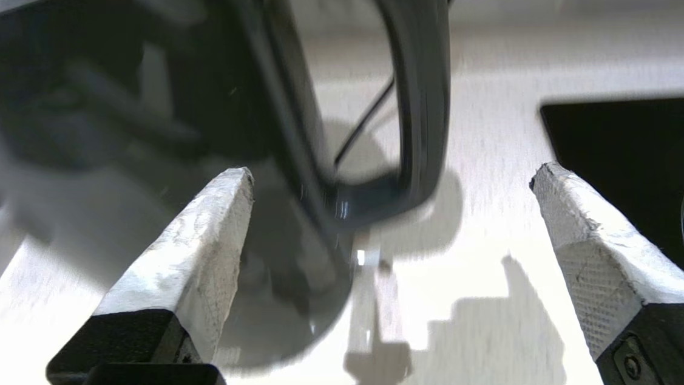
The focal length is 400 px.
The spot at [339, 17] appears at a camera distance of 375mm.
As for the spot at [569, 42] and the spot at [521, 232], the farther away is the spot at [569, 42].
Checking the spot at [464, 62] against the spot at [358, 363], the farther from the camera turns out to be the spot at [464, 62].
